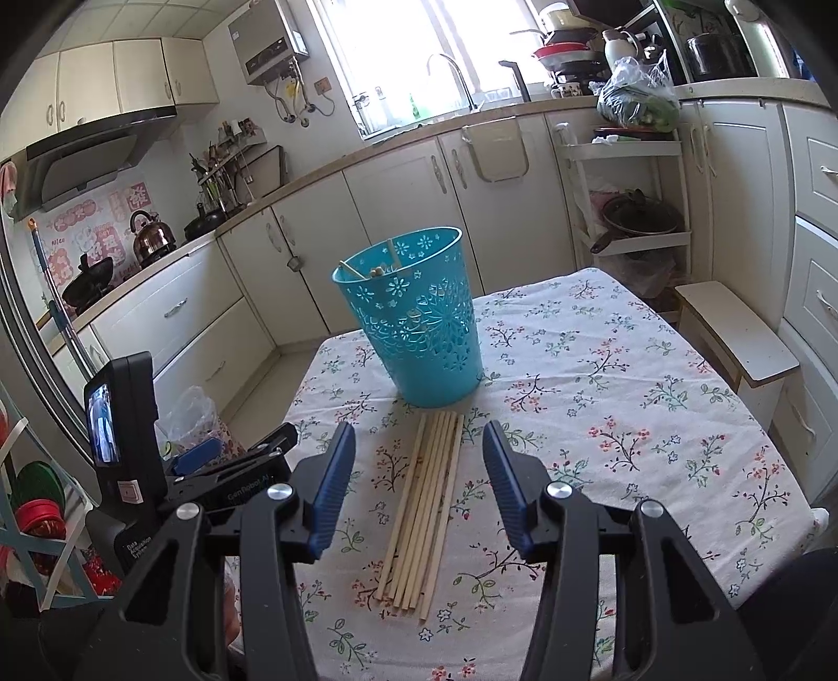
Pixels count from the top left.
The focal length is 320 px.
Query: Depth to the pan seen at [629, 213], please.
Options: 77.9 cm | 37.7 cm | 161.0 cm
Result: 77.9 cm
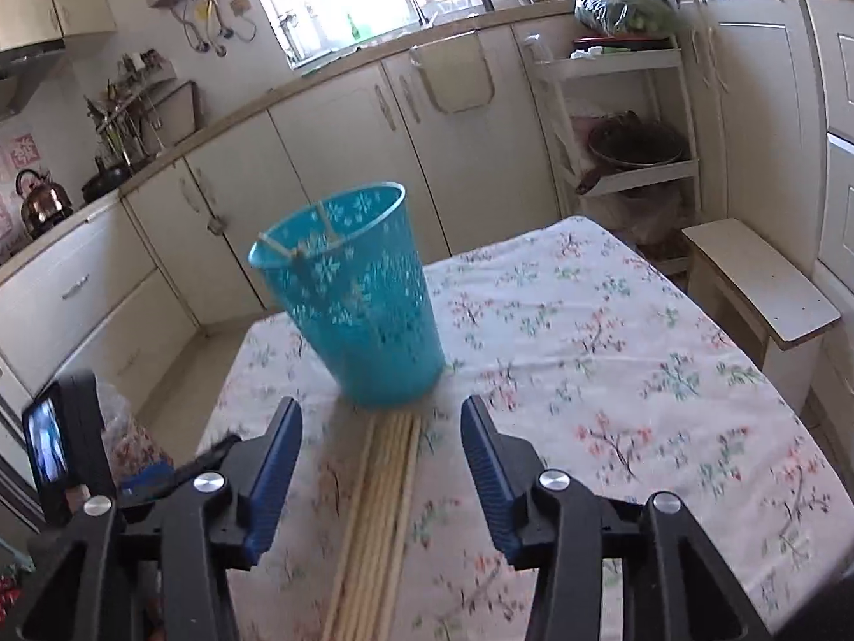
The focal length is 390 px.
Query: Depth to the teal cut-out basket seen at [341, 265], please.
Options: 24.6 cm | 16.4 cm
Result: 24.6 cm
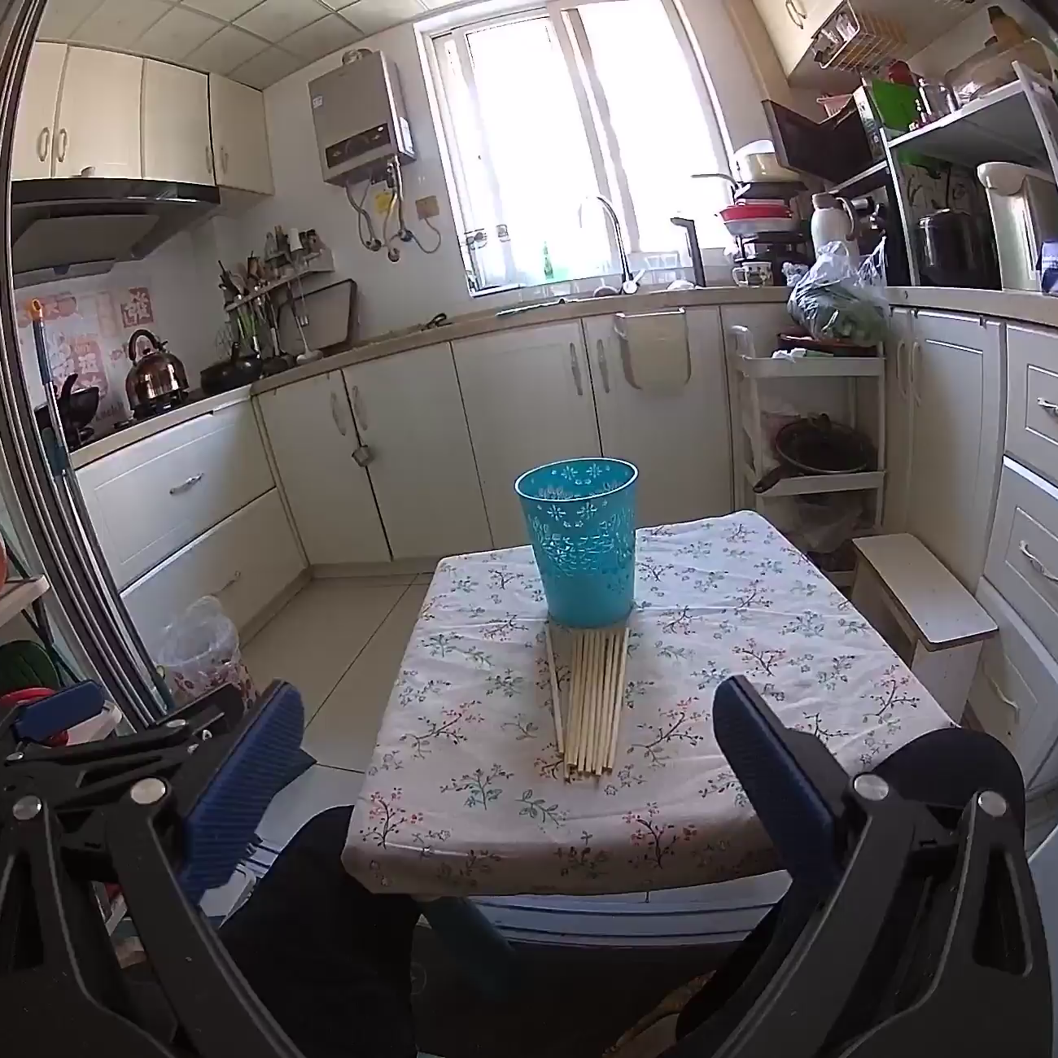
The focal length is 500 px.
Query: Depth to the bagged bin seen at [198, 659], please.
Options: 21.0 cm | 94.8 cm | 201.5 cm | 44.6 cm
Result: 94.8 cm
